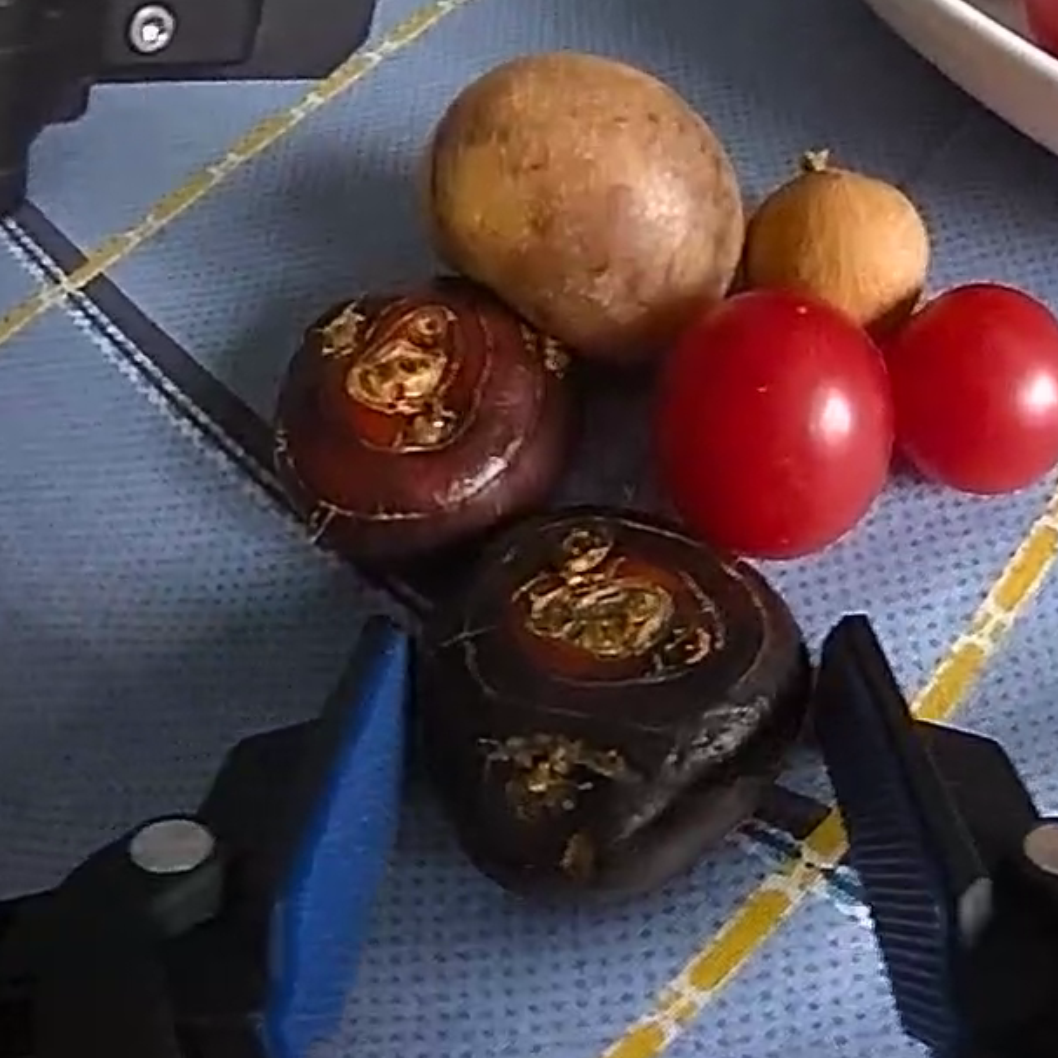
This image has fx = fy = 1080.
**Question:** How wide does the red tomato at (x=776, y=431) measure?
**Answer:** 2.8 cm wide.

